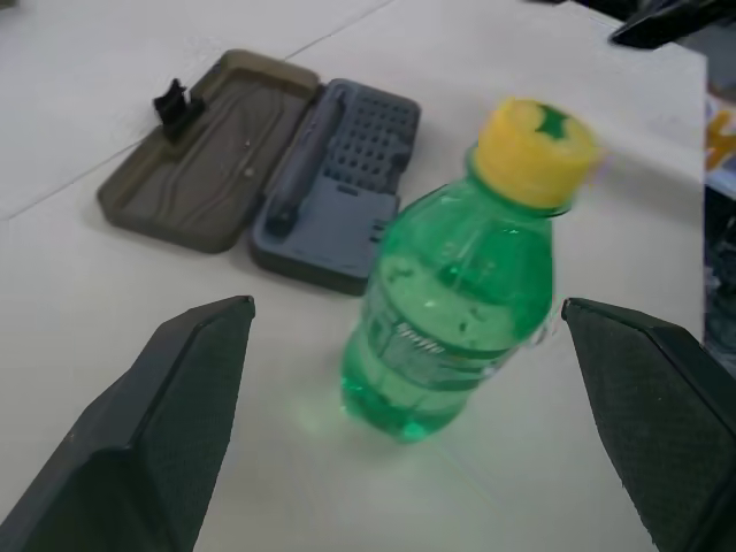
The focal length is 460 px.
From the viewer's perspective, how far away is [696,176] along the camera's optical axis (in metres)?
0.441

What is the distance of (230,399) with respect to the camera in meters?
0.087

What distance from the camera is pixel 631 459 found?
77 millimetres

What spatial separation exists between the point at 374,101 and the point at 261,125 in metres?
0.092

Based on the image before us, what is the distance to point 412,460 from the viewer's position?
0.212 meters

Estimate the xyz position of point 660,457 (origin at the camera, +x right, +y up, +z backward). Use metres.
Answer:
(0.045, -0.028, -0.069)

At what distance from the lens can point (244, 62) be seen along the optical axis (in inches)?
14.60

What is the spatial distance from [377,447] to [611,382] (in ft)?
0.485

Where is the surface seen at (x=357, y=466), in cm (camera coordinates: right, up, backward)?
(-0.5, -8.6, -20.6)

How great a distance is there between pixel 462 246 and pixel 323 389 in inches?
4.93

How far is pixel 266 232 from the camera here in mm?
256

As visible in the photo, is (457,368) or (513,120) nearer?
(513,120)

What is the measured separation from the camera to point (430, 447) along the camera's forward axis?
217mm

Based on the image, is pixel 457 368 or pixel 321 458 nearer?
pixel 457 368

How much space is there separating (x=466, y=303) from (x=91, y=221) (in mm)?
226

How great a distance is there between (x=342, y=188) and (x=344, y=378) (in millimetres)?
134

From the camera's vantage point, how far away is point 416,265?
138 millimetres

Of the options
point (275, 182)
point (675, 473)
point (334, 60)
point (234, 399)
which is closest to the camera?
point (675, 473)

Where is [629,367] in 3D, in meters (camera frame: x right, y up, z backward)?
(0.045, -0.016, -0.078)

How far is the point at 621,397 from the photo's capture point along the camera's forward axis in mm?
80

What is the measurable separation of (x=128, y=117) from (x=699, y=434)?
35.7cm

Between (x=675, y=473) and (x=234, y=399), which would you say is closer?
(x=675, y=473)

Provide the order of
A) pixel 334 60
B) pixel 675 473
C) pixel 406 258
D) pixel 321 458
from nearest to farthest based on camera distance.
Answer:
pixel 675 473 < pixel 406 258 < pixel 321 458 < pixel 334 60
